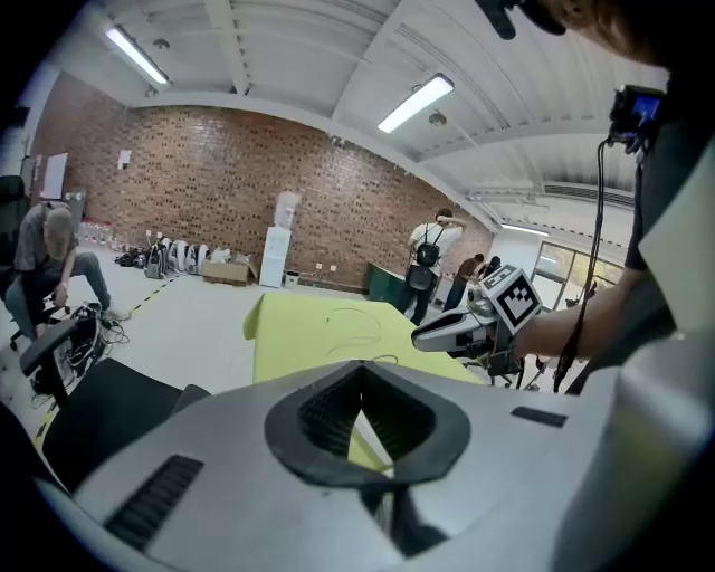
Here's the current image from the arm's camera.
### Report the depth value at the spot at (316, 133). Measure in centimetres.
201 cm.

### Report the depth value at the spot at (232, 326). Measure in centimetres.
131 cm.

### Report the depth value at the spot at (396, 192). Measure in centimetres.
277 cm.

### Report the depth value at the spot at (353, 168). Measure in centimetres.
239 cm.

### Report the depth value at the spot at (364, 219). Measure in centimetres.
275 cm.

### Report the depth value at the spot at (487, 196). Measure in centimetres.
281 cm.

